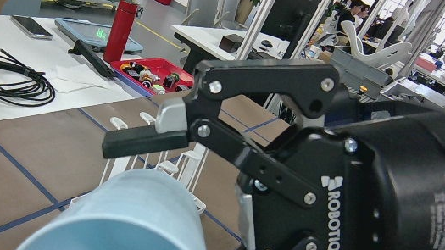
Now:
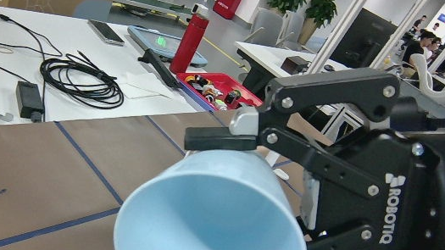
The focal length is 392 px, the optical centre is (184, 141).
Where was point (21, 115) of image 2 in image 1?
out of view
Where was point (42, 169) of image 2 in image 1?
out of view
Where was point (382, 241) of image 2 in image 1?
moved
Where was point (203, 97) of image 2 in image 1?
[140, 83]
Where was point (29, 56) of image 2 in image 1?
out of view
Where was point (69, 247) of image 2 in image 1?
out of view
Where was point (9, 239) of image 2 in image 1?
out of view
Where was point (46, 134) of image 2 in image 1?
out of view
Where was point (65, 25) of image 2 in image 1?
out of view
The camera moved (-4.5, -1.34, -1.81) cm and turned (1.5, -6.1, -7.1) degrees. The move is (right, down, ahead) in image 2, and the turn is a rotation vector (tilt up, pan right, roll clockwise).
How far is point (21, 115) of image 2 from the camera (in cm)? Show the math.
In image 1: out of view, so can't triangulate
Estimated depth ≈ 82.0 cm
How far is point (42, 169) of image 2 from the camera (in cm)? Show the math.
In image 1: out of view, so can't triangulate
Estimated depth ≈ 64.0 cm
